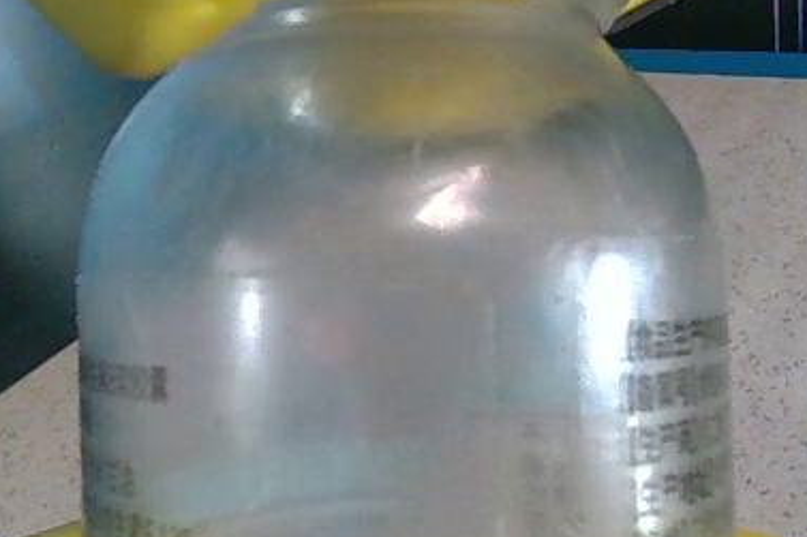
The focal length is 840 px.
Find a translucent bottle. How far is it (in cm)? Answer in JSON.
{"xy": [409, 510], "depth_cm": 5.0}
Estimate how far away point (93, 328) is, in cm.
6.0
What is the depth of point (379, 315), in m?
0.051
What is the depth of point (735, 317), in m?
0.409
